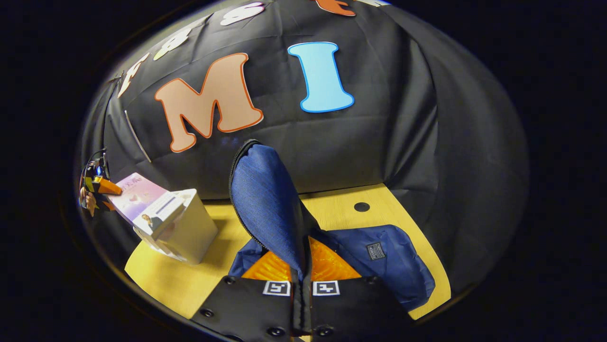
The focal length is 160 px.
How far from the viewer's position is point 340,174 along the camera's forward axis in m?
0.611

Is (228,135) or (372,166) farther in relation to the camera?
(372,166)

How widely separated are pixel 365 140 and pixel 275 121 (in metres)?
0.341

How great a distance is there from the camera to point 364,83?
0.416 m

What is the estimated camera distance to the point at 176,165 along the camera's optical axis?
0.518 m

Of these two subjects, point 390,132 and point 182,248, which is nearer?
point 182,248

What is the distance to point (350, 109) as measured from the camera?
0.472 m

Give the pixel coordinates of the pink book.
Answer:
(137,190)

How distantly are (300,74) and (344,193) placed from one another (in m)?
0.547

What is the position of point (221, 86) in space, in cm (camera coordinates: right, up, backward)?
(-25.8, 37.4, -37.1)

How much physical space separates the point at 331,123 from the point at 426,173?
1.778ft

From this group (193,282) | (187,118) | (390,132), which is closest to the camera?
(193,282)

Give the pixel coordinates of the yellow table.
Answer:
(175,280)

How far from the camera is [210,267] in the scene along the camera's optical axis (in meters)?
0.372

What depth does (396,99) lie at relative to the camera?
45.0 cm

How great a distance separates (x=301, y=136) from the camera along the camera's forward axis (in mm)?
514

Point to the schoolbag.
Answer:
[384, 258]

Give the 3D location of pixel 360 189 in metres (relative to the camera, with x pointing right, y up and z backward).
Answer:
(0.268, -0.017, -0.649)

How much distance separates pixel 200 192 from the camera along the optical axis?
633mm

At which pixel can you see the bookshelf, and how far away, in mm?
[190, 232], 386 mm

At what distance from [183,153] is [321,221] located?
2.009 feet
